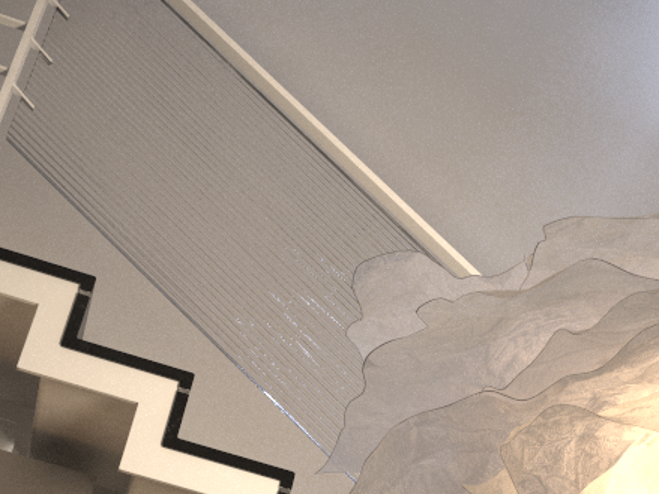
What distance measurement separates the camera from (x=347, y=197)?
3.48m

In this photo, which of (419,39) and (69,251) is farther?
(419,39)

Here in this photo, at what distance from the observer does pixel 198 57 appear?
3.55 metres

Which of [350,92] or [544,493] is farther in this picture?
[350,92]

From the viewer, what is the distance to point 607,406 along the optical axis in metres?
1.61

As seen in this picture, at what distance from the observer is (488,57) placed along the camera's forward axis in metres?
5.04

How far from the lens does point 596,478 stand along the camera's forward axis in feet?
5.45

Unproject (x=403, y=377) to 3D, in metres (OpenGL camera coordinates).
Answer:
(0.09, -0.15, -1.55)

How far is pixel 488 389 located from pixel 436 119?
3.36 metres

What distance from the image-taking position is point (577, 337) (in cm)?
142

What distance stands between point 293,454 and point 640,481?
2.74 m

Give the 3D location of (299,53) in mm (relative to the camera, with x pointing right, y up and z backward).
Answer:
(-107, 694, -4828)

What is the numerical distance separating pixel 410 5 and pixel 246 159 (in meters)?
1.82

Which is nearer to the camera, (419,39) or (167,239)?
(167,239)

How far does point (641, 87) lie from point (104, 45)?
8.06 feet

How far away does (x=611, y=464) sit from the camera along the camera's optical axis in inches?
65.3

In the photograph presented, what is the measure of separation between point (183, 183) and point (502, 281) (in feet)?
6.49

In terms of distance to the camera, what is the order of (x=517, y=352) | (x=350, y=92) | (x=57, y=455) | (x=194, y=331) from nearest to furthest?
(x=517, y=352), (x=57, y=455), (x=194, y=331), (x=350, y=92)

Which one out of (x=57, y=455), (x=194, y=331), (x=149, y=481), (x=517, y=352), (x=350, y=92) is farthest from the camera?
(x=350, y=92)

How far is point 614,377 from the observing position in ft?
4.85

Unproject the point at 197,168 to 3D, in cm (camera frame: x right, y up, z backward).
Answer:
(-34, 20, -340)

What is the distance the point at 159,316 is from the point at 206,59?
1004 millimetres

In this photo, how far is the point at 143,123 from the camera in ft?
11.2
